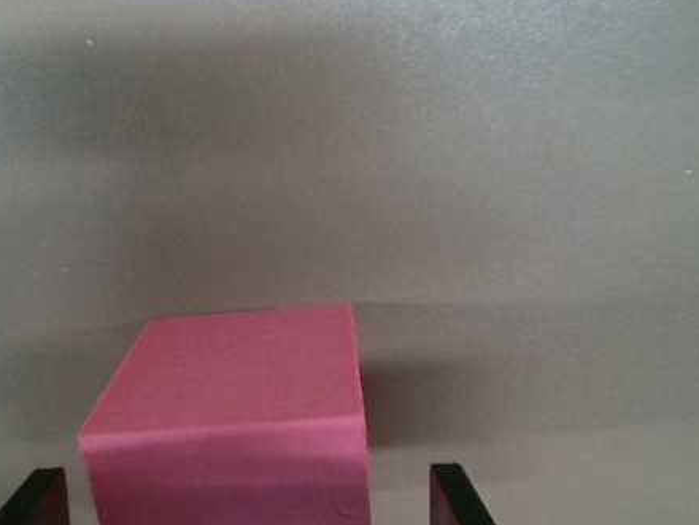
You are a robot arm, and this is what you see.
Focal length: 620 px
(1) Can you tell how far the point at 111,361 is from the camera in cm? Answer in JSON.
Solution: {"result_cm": 17.9}
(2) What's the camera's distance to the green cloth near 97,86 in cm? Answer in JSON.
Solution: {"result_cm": null}
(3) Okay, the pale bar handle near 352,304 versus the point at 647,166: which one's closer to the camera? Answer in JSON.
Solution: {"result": null}
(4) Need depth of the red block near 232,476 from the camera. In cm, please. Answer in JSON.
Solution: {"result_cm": 12.0}
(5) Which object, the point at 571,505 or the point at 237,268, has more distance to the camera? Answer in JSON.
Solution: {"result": "point at 571,505"}
